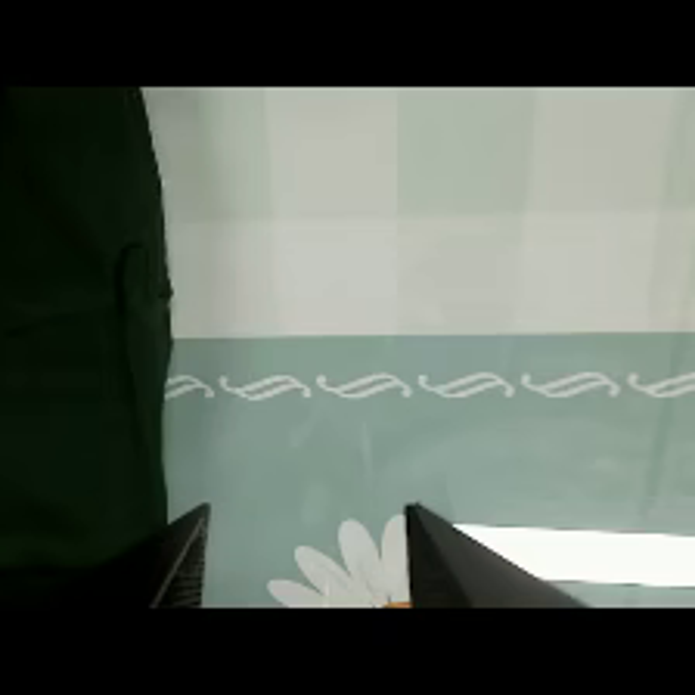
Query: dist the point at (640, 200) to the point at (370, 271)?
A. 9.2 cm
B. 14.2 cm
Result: A
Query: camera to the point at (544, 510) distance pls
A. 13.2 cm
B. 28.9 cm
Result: B
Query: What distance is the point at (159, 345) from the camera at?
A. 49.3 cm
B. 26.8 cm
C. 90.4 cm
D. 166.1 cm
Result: B
